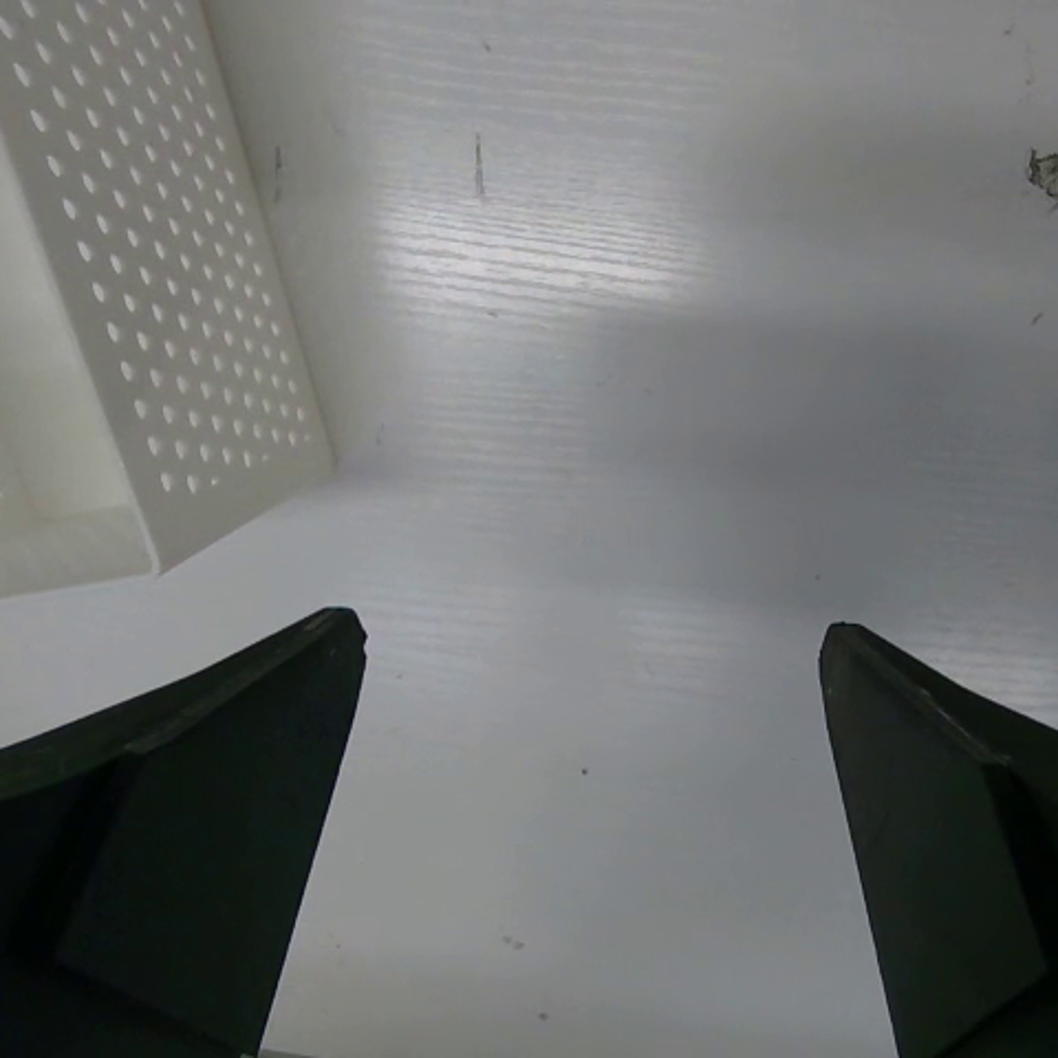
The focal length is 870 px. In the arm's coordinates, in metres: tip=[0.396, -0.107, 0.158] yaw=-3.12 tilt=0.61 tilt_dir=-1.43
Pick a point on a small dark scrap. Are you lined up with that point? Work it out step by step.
Small dark scrap: pixel (1054, 175)
Spot straight below the gripper: (640, 467)
Error right in the image ≈ 0.119 m
Error up in the image ≈ 0.090 m
Image right, in the arm's axes = (cos(yaw), sin(yaw)) = (cos(-3.12), sin(-3.12)) = (-1.000, -0.022)
Image up, in the arm's axes = (-sin(yaw), cos(yaw)) = (0.022, -1.000)
Move = error right * image right + error up * image up = 0.119 * (-1.000, -0.022) + 0.090 * (0.022, -1.000) = (-0.117, -0.093) m
Target = tip + move = (0.396, -0.107) + (-0.117, -0.093) = (0.279, -0.200) m
Length of the move = sqrt((-0.117)^2 + (-0.093)^2) = 0.149 m
Lined up (within 0.02 m)? 0.149 >= 0.02, so no
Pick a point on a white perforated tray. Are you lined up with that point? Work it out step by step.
White perforated tray: pixel (120, 408)
Spot straight below the gripper: (640, 467)
Error right in the image ≈ -0.115 m
Error up in the image ≈ 0.030 m
Image right, in the arm's axes = (cos(yaw), sin(yaw)) = (cos(-3.12), sin(-3.12)) = (-1.000, -0.022)
Image up, in the arm's axes = (-sin(yaw), cos(yaw)) = (0.022, -1.000)
Move = error right * image right + error up * image up = -0.115 * (-1.000, -0.022) + 0.030 * (0.022, -1.000) = (0.116, -0.027) m
Target = tip + move = (0.396, -0.107) + (0.116, -0.027) = (0.512, -0.134) m
Length of the move = sqrt(0.116^2 + (-0.027)^2) = 0.119 m
Lined up (within 0.02 m)? 0.119 >= 0.02, so no
